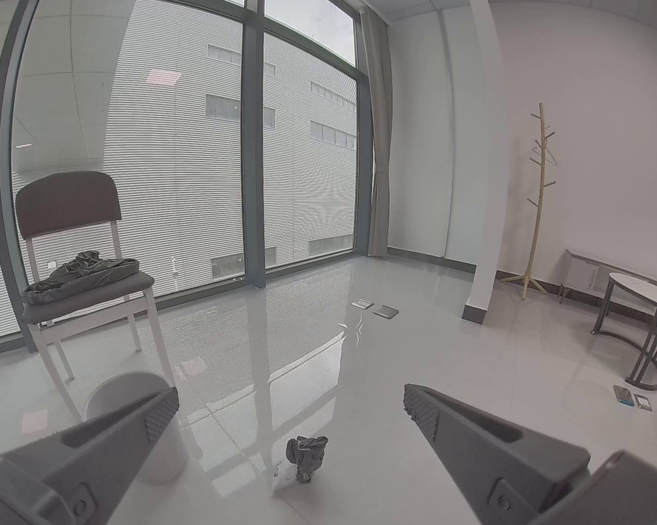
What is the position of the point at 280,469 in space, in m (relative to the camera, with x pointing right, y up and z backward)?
(-0.098, -0.498, -0.447)

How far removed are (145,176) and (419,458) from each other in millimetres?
1760

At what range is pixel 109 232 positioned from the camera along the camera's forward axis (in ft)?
3.148

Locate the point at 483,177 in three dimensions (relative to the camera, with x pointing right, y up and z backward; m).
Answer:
(1.577, 0.849, -2.170)

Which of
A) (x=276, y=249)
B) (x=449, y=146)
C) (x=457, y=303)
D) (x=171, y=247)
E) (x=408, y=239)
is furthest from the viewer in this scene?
(x=408, y=239)

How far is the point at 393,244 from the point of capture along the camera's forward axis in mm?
2882

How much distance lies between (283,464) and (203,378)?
49.0 centimetres

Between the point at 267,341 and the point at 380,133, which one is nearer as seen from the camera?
the point at 267,341

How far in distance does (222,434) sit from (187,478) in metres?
0.170

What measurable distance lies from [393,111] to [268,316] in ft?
8.603

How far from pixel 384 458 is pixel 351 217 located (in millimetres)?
2398

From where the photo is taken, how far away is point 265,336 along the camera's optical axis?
110.7cm

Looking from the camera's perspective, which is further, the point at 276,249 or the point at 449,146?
the point at 449,146

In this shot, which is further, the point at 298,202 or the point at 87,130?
the point at 298,202

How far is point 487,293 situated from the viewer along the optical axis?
130.4cm

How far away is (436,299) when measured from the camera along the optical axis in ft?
5.499

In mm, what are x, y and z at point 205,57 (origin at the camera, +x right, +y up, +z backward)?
(-752, 1392, -1159)

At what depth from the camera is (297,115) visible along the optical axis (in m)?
1.826

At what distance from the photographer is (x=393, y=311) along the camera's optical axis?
146.1cm

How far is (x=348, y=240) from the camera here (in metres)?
2.751

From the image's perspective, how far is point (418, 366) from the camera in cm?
95.3

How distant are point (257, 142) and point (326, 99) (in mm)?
1089

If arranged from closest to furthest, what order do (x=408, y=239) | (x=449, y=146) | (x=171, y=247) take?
(x=171, y=247) → (x=449, y=146) → (x=408, y=239)
